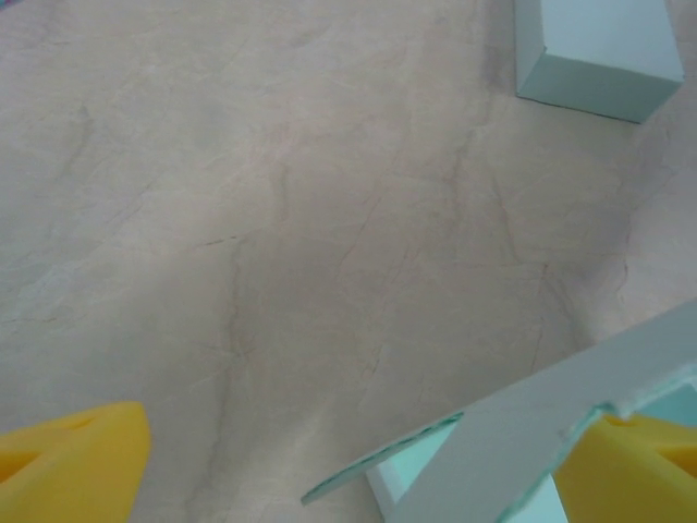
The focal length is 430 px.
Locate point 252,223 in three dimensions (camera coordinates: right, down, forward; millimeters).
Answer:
(-54, -23, 257)

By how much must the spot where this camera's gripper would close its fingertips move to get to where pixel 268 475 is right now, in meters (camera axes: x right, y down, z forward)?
(-0.035, 0.064, 0.105)

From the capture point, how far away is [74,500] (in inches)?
2.75

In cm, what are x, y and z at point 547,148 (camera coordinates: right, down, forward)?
(14.9, -8.3, 30.9)

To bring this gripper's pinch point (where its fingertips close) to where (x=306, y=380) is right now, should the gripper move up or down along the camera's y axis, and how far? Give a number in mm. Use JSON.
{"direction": "down", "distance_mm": 25}

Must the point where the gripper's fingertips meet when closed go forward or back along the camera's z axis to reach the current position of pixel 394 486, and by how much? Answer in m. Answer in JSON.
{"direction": "forward", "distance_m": 0.105}

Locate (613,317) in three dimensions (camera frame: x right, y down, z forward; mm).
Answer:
(162, 33, 252)

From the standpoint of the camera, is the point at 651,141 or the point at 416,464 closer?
the point at 416,464

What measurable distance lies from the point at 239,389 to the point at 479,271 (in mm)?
153

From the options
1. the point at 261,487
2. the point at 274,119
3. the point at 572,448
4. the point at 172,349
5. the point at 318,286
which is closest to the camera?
the point at 572,448

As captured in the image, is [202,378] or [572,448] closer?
[572,448]

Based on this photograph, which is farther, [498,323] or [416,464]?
[498,323]

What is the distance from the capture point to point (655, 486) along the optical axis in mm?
63

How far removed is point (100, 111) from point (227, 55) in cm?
10.0

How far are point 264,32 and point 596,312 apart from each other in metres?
0.31

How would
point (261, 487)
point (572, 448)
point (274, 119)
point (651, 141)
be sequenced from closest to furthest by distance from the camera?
point (572, 448) < point (261, 487) < point (274, 119) < point (651, 141)

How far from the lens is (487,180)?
29.0cm

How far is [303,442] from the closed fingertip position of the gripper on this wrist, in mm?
125

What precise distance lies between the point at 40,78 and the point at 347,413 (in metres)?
0.30

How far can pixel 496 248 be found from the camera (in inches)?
10.46

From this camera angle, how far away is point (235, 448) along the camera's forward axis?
20.2 centimetres

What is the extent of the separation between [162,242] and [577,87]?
0.31 metres

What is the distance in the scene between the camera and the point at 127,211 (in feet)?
0.83

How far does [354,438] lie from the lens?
0.21 metres

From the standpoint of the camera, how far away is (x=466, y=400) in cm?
22.4

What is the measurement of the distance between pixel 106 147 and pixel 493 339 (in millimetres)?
265

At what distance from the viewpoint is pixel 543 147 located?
0.31m
